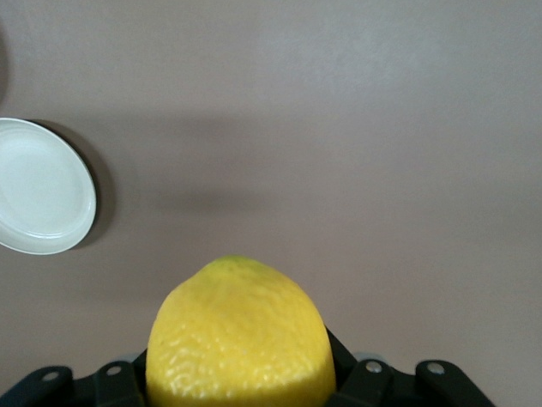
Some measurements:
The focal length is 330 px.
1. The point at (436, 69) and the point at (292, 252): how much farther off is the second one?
3.7 inches.
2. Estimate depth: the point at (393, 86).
16.2 inches.
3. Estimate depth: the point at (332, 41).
15.6 inches.
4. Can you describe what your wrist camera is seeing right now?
A yellow lemon sits at the bottom of the view between black gripper fingers, above a plain greyish-beige surface with a white round dish at the left edge.
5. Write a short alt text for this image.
A lemon between a robot's black gripper fingers, with a pale dish off to the left.
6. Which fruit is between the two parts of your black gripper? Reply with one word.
Lemon
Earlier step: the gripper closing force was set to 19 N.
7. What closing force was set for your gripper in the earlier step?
19 N
